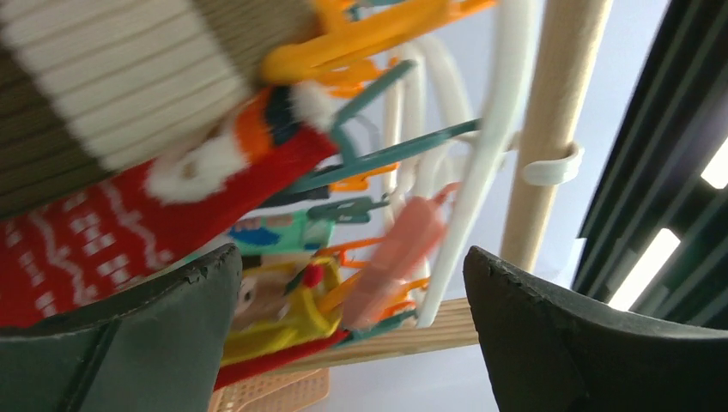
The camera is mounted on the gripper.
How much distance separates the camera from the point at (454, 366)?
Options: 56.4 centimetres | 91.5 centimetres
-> 91.5 centimetres
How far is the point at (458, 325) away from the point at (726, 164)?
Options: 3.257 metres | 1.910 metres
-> 1.910 metres
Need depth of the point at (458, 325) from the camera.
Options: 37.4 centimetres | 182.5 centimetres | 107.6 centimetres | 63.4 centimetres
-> 37.4 centimetres
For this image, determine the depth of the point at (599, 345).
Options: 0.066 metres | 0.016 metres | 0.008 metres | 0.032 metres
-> 0.066 metres
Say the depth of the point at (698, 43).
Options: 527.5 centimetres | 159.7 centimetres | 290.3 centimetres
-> 159.7 centimetres
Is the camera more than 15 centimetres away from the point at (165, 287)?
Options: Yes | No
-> No
